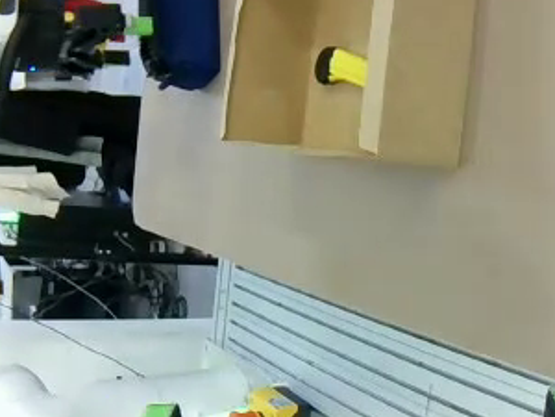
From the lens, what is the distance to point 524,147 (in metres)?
0.448

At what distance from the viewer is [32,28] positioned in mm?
742

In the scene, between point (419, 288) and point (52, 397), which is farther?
point (52, 397)

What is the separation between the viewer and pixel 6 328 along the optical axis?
197.4 cm

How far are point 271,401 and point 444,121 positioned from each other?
541 millimetres

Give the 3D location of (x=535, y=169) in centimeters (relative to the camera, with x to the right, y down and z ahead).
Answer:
(17.7, -2.7, 43.9)

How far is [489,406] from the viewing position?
2.056 ft

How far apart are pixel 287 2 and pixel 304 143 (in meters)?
0.146

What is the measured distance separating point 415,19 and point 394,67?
0.040 m

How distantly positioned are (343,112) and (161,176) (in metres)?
0.442

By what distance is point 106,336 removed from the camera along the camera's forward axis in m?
2.179

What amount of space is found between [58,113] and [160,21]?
1.299 meters

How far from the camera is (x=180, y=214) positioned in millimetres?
940

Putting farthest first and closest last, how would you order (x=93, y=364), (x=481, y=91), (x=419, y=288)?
(x=93, y=364)
(x=419, y=288)
(x=481, y=91)

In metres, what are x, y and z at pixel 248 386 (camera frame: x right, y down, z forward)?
(-0.047, 0.270, 1.002)

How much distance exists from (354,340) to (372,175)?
0.297 m

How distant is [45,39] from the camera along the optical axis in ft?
2.491

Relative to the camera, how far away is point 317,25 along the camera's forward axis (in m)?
0.677

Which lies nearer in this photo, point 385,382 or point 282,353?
point 385,382

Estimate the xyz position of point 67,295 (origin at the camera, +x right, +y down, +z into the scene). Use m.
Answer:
(-1.098, 0.445, 3.366)

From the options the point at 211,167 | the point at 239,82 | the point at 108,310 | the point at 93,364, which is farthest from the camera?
the point at 108,310

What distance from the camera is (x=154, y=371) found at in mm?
2103

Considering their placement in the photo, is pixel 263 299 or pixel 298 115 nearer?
pixel 298 115
